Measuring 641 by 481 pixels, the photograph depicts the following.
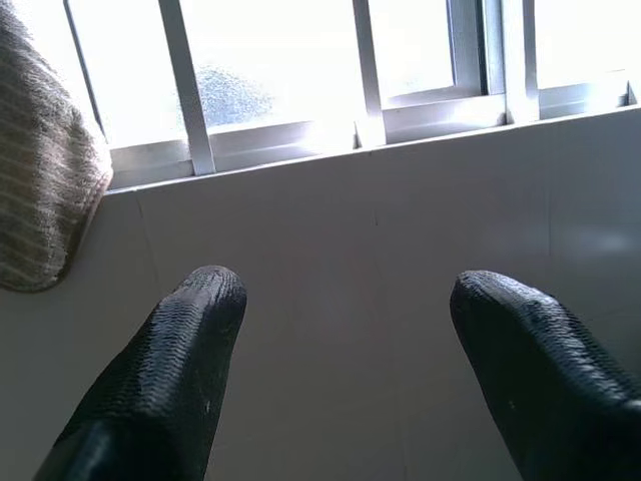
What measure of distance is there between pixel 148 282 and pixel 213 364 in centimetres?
26.9

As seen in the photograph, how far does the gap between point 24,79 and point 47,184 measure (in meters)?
0.078

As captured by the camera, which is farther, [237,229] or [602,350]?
[237,229]

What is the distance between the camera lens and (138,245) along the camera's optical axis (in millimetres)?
312

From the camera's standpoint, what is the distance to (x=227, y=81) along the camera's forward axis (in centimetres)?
42.6

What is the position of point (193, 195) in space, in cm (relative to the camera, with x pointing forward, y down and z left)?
(31.6, -3.4, 10.1)

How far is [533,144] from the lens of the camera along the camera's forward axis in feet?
1.302

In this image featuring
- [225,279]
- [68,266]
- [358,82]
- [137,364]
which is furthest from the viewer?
[358,82]

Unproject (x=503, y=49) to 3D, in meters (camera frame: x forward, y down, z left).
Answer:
(0.458, -0.215, -0.203)

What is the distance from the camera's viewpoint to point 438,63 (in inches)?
18.81

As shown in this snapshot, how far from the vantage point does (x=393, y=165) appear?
359mm

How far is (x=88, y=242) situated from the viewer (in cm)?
30.1

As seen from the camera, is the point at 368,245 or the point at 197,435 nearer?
the point at 197,435

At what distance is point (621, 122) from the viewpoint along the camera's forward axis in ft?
1.389

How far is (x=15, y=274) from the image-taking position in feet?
0.906

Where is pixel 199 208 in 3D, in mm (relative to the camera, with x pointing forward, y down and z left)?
(320, -24, 97)

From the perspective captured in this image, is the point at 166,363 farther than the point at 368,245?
No

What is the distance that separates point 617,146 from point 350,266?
31.8 centimetres

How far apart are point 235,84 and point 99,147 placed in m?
0.172

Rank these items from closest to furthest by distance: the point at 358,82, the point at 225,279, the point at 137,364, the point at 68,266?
the point at 137,364 < the point at 225,279 < the point at 68,266 < the point at 358,82

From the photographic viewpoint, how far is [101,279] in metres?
0.309

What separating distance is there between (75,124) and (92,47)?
13.3 centimetres

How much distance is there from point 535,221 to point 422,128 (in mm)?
153
